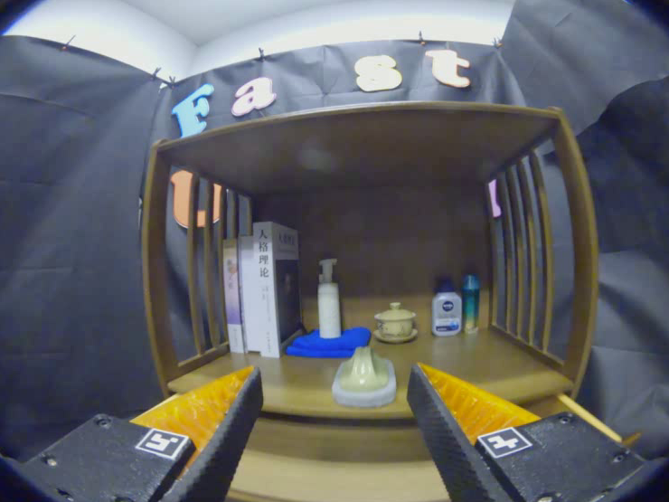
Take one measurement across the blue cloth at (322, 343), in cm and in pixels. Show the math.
True size ≈ 14.5 cm
Opposite edges: (288, 346), (369, 341)
Apparent size = √((369 - 288)² + (346 - 341)²) = 81 px
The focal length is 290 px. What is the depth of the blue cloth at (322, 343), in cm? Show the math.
Distance from the camera = focal length · true size / apparent size = 290 · 14.5 / 81 = 51.9 cm
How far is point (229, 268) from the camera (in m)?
0.489
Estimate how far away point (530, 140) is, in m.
0.320
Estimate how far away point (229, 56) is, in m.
1.156
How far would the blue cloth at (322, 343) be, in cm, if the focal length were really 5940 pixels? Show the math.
Distance from the camera = focal length · true size / apparent size = 5940 · 14.5 / 81 = 1063.3 cm
